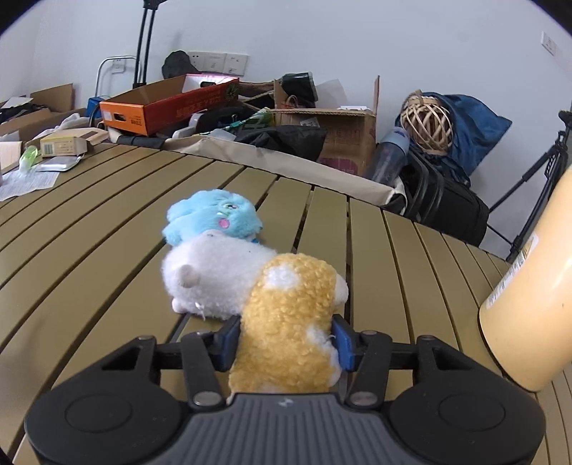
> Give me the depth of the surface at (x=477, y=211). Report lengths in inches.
22.5 in
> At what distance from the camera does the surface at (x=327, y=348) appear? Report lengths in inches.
4.6 in
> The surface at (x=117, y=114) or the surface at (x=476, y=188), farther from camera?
the surface at (x=476, y=188)
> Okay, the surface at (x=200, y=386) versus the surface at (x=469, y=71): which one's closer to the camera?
the surface at (x=200, y=386)
